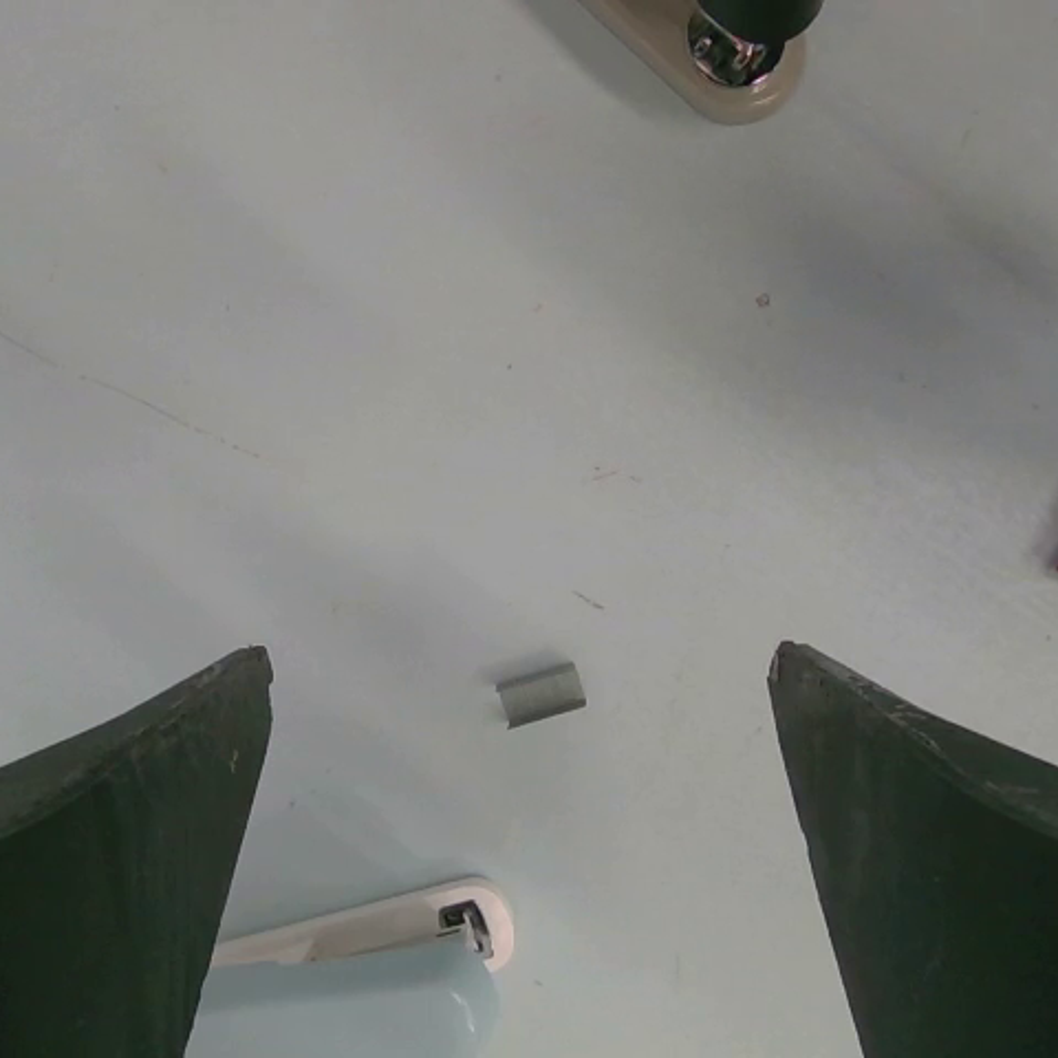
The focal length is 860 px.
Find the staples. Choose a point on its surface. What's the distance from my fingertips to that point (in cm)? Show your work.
Where the fingertips would meet: pixel (516, 638), depth ≈ 14.9 cm
Staples: pixel (538, 695), depth ≈ 27.1 cm
Ahead = object depth − fingertip depth = 27.1 − 14.9 = 12.2 cm
Right of the fingertips ≈ 0.5 cm
Down from the fingertips ≈ 3.2 cm
Straight-line distance = √(ahead² + right² + down²) = √(12.2² + 0.5² + 3.2²) = 12.6 cm
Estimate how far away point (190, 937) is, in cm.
11.2
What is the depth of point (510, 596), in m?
0.269
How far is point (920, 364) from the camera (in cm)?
25.4
